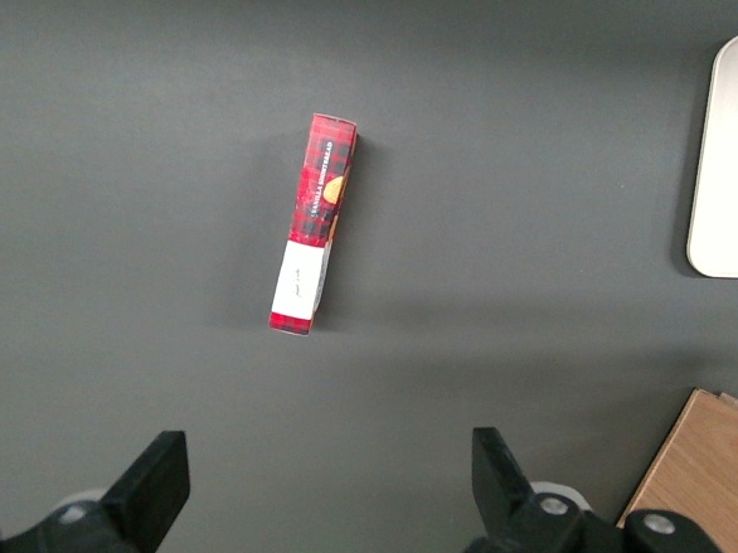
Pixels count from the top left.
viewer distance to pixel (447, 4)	50 cm
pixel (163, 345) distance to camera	56 cm
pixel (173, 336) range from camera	56 cm
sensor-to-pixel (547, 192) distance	54 cm
